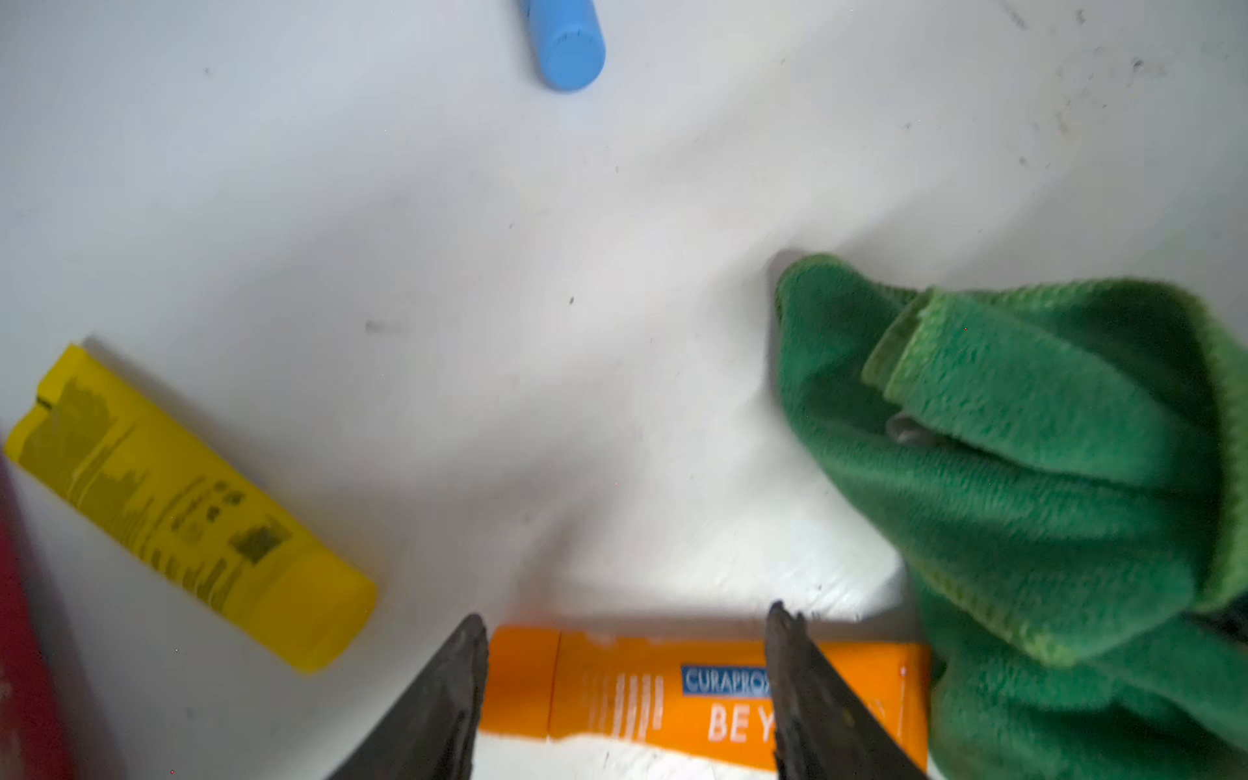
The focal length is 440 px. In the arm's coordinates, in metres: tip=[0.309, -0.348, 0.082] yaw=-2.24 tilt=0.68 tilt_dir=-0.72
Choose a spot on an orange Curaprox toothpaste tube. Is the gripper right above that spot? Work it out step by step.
Orange Curaprox toothpaste tube: at (682, 697)
Spot straight below the gripper: (615, 569)
Offset right in the picture ≈ 0.023 m
Offset up in the picture ≈ -0.035 m
Picture right, in the arm's axes = (cos(yaw), sin(yaw)) = (cos(-2.24), sin(-2.24)) = (-0.620, -0.784)
Picture up, in the arm's axes = (-sin(yaw), cos(yaw)) = (0.784, -0.620)
Move = offset right * picture right + offset up * picture up = 0.023 * (-0.620, -0.784) + (-0.035) * (0.784, -0.620) = (-0.042, 0.004) m
Target = tip + move = (0.309, -0.348) + (-0.042, 0.004) = (0.267, -0.344) m
Distance to move = sqrt((-0.042)^2 + 0.004^2) = 0.042 m
Lined up (within 0.02 m)? 0.042 >= 0.02, so no
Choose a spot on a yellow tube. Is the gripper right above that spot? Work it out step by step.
Yellow tube: at (119, 431)
Spot straight below the gripper: (615, 569)
Offset right in the picture ≈ -0.175 m
Offset up in the picture ≈ 0.046 m
Picture right, in the arm's axes = (cos(yaw), sin(yaw)) = (cos(-2.24), sin(-2.24)) = (-0.620, -0.784)
Picture up, in the arm's axes = (-sin(yaw), cos(yaw)) = (0.784, -0.620)
Move = offset right * picture right + offset up * picture up = -0.175 * (-0.620, -0.784) + 0.046 * (0.784, -0.620) = (0.145, 0.109) m
Target = tip + move = (0.309, -0.348) + (0.145, 0.109) = (0.454, -0.239) m
Distance to move = sqrt(0.145^2 + 0.109^2) = 0.181 m
Lined up (within 0.02 m)? 0.181 >= 0.02, so no
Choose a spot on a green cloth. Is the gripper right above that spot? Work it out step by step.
Green cloth: at (1063, 521)
Spot straight below the gripper: (615, 569)
Offset right in the picture ≈ 0.106 m
Offset up in the picture ≈ 0.020 m
Picture right, in the arm's axes = (cos(yaw), sin(yaw)) = (cos(-2.24), sin(-2.24)) = (-0.620, -0.784)
Picture up, in the arm's axes = (-sin(yaw), cos(yaw)) = (0.784, -0.620)
Move = offset right * picture right + offset up * picture up = 0.106 * (-0.620, -0.784) + 0.020 * (0.784, -0.620) = (-0.050, -0.096) m
Target = tip + move = (0.309, -0.348) + (-0.050, -0.096) = (0.259, -0.444) m
Distance to move = sqrt((-0.050)^2 + (-0.096)^2) = 0.108 m
Lined up (within 0.02 m)? 0.108 >= 0.02, so no
